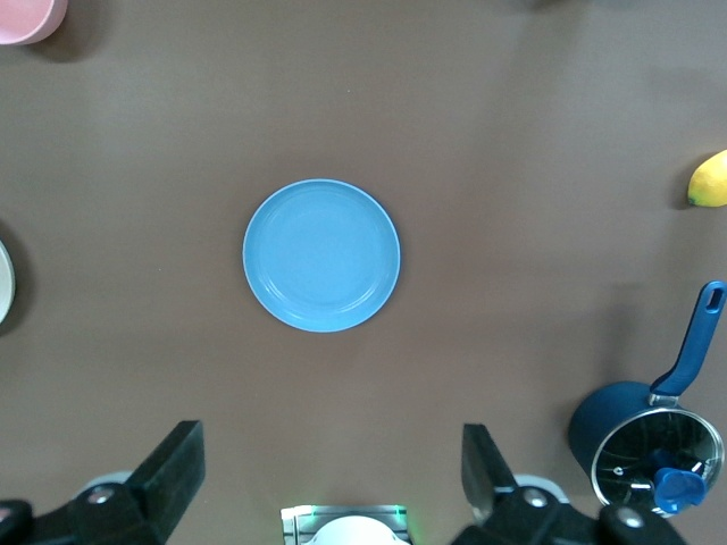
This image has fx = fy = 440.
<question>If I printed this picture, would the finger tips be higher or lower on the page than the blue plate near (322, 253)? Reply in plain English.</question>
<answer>In the picture, the finger tips appear lower than the blue plate near (322, 253).</answer>
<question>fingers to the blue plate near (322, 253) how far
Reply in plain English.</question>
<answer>The blue plate near (322, 253) lies roughly 41.8 centimeters from the fingertips.</answer>
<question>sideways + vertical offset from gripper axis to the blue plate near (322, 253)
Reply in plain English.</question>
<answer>Aligning the claw with the blue plate near (322, 253) in the gripper's frame takes 4.3 centimeters left and 3.9 centimeters up.</answer>
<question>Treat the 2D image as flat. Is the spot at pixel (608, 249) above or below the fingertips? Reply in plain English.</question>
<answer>In the 2D image, the spot at pixel (608, 249) is above the fingertips.</answer>
